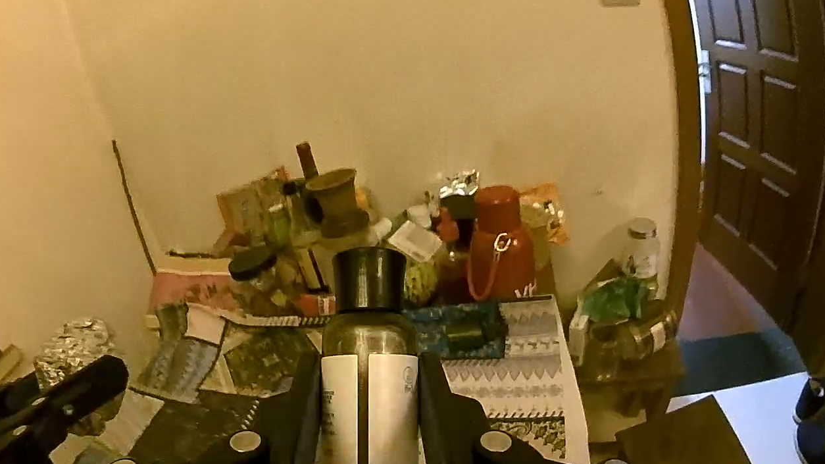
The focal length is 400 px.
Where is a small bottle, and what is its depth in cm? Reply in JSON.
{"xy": [369, 365], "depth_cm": 10.3}
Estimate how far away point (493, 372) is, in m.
0.501
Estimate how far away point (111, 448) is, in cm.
53.2
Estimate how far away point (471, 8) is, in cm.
62.6
